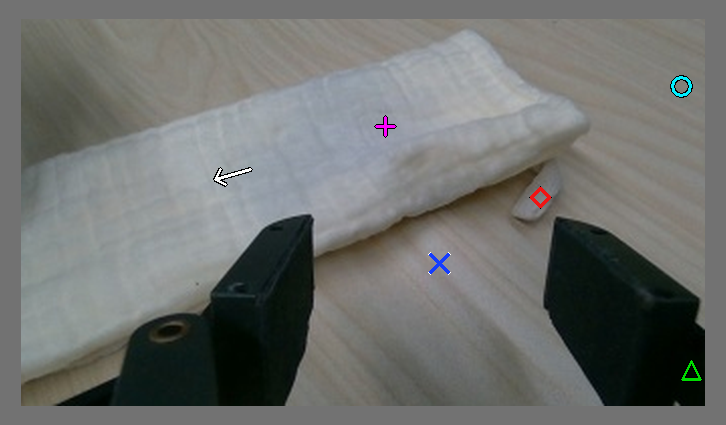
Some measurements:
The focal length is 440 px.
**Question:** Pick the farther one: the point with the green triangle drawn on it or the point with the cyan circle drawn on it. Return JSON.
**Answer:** {"estimate": "point with the cyan circle drawn on it"}

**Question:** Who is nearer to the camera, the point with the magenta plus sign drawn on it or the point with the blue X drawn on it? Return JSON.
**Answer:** {"estimate": "point with the blue X drawn on it"}

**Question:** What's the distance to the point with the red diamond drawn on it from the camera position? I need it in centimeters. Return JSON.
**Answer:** {"estimate_cm": 14.8}

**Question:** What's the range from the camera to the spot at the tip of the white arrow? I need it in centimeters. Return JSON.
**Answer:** {"estimate_cm": 15.4}

